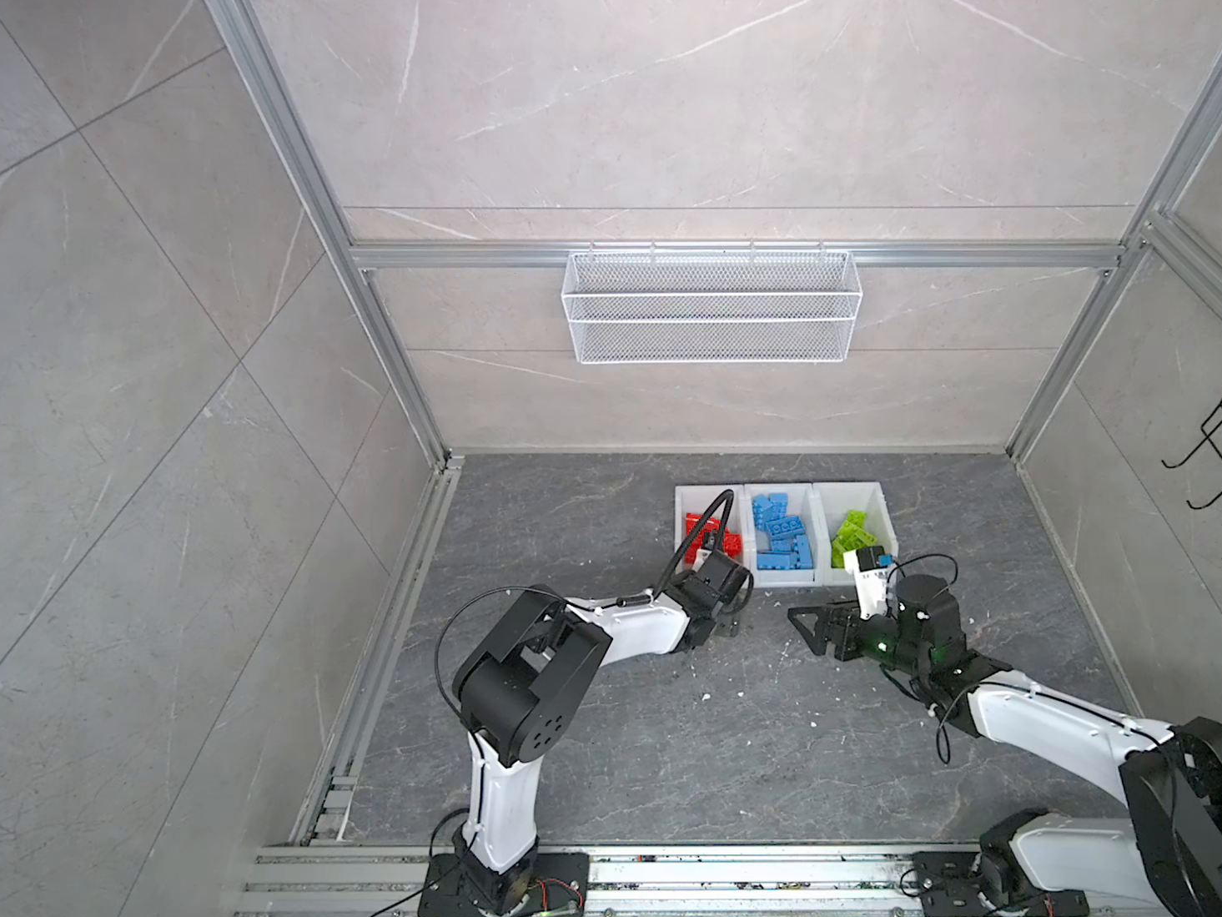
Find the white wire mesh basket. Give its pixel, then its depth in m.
(751, 292), 0.939 m
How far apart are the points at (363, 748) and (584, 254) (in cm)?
79.1
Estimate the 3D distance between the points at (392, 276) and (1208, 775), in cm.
118.5
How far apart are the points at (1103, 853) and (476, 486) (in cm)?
107.6
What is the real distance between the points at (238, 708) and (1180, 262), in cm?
134.9
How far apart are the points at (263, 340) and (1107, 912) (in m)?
1.268
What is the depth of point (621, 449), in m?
1.257
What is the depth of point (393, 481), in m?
1.125
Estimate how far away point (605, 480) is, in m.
1.189
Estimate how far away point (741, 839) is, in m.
0.789
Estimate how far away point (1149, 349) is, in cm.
92.9
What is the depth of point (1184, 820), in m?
0.427
